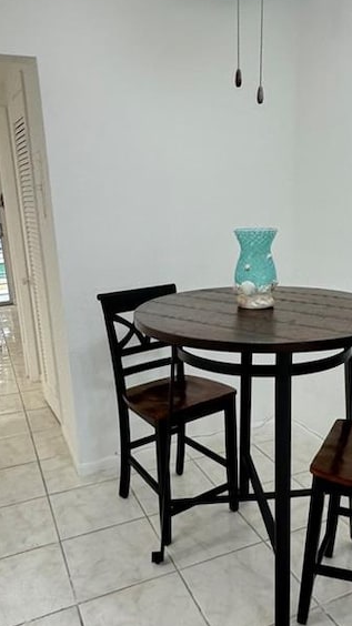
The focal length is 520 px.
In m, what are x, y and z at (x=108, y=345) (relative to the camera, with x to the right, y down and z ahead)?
(-0.34, 0.18, 2.71)

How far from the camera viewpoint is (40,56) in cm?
238

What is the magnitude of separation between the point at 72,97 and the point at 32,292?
1673mm

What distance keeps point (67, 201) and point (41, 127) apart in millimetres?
338

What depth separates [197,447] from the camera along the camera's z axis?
2266 mm

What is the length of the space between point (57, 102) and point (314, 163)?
1.33m

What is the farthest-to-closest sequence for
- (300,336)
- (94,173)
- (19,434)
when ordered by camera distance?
1. (19,434)
2. (94,173)
3. (300,336)

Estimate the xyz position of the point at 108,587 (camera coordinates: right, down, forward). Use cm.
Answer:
(-25, 105, 193)

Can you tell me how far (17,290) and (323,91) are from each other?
279 cm

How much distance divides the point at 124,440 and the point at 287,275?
138 centimetres

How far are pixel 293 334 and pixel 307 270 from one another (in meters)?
1.58

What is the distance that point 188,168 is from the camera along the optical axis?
2.73m

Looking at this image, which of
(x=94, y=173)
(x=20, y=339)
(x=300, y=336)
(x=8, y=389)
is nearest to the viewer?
(x=300, y=336)

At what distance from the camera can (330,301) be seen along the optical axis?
1.91 metres

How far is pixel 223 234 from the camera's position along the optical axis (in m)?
2.87

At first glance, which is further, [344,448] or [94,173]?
[94,173]

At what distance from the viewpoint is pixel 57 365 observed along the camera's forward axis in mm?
3174

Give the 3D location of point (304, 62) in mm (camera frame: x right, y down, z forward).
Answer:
(690, -1316, 2818)

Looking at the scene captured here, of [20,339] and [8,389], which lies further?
[20,339]

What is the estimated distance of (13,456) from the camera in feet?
10.0

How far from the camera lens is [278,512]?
152cm

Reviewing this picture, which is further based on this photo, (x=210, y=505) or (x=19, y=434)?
(x=19, y=434)

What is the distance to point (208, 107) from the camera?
8.94 feet
